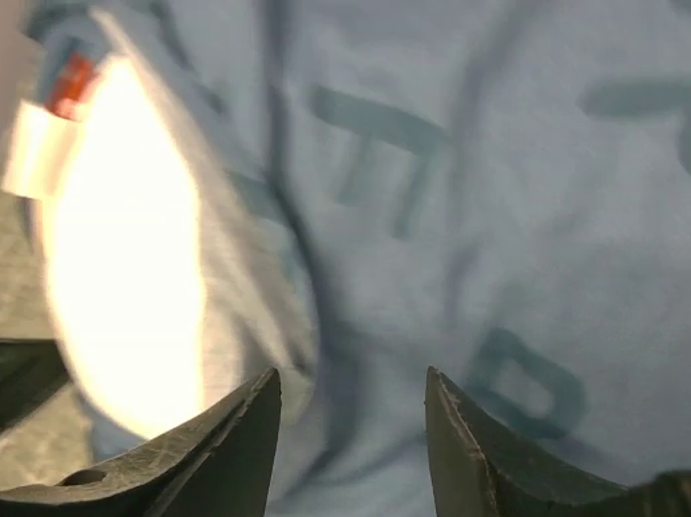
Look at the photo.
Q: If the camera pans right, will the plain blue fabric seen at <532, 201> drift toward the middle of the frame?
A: yes
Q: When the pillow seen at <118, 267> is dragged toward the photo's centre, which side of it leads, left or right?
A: right
